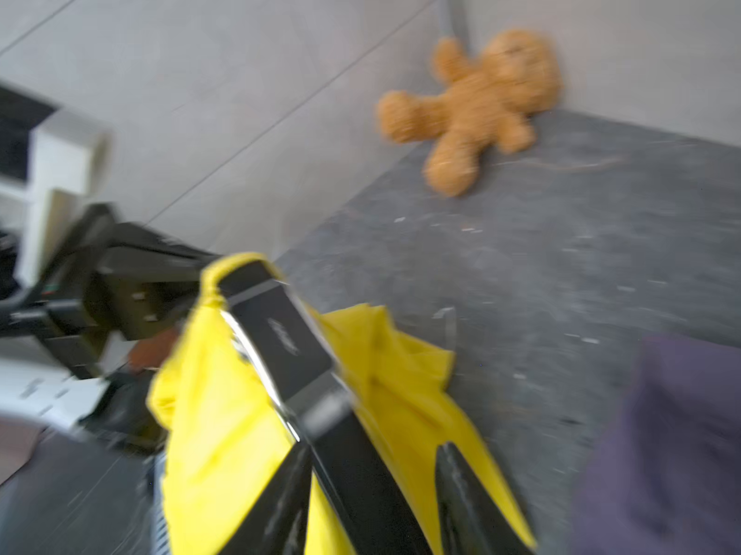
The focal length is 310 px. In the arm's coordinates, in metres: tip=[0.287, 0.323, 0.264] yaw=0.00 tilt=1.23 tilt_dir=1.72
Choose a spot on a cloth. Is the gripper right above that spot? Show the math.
Cloth: pixel (713, 469)
Going straight down, the gripper lands at: (491, 536)
Gap right in the image ≈ 0.166 m
Gap up in the image ≈ 0.031 m
Image right, in the arm's axes = (cos(yaw), sin(yaw)) = (cos(0.00), sin(0.00)) = (1.000, 0.000)
Image up, in the arm's axes = (-sin(yaw), cos(yaw)) = (0.000, 1.000)
Move = gap right · image right + gap up · image up = 0.166 · (1.000, 0.000) + 0.031 · (0.000, 1.000) = (0.166, 0.031) m
Target = tip + move = (0.287, 0.323) + (0.166, 0.031) = (0.453, 0.354) m
Length of the move = √(0.166² + 0.031²) = 0.169 m
Lined up (within 0.02 m)? 0.169 ≥ 0.02, so no
